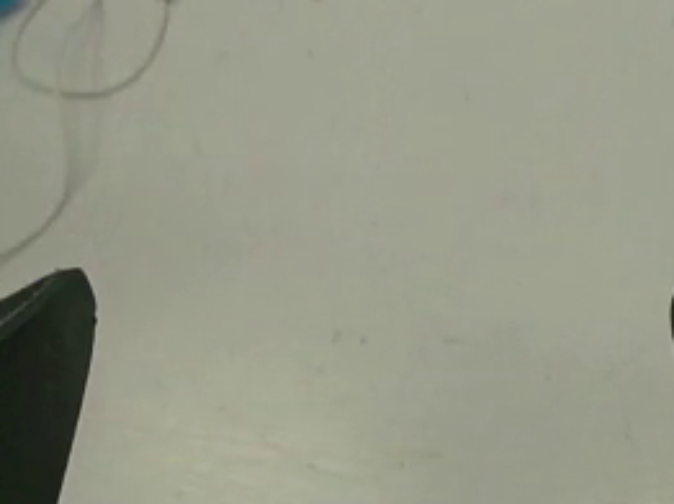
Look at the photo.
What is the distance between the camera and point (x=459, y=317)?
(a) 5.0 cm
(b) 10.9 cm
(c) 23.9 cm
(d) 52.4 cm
d
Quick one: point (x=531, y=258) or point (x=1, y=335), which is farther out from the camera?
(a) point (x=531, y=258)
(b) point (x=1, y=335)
a
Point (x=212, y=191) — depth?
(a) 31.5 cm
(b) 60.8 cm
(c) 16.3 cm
b
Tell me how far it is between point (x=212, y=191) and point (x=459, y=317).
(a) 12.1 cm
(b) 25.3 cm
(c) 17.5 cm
c
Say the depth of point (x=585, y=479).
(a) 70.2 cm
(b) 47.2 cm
b
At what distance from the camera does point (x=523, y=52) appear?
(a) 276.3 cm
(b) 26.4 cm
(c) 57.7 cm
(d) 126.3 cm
c
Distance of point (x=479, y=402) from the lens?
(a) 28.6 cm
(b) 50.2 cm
b
